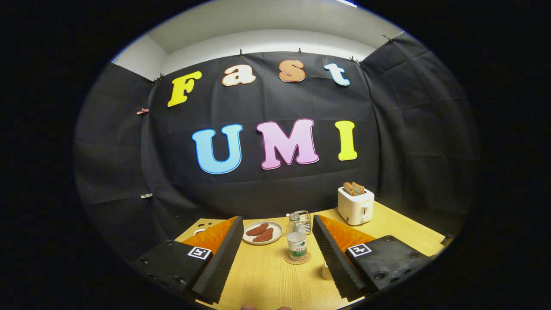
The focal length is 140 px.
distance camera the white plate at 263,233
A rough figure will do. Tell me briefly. The z-distance from the camera to the white plate at 263,233 is 22 in.
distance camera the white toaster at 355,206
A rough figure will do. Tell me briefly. The z-distance from the camera to the white toaster at 355,206 is 20 in.
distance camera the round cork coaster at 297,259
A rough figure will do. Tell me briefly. The z-distance from the camera to the round cork coaster at 297,259 is 14 in.
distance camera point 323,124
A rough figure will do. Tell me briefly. The z-distance from the camera to point 323,124 is 33 in.
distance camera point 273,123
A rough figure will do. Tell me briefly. The z-distance from the camera to point 273,123 is 31 in.
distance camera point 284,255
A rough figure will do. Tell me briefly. The z-distance from the camera to point 284,255 is 16 in.
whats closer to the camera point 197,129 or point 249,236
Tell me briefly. Between point 197,129 and point 249,236, the one closer to the camera is point 249,236.
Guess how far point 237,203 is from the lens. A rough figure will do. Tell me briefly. The camera is separated from point 237,203 by 30 in.
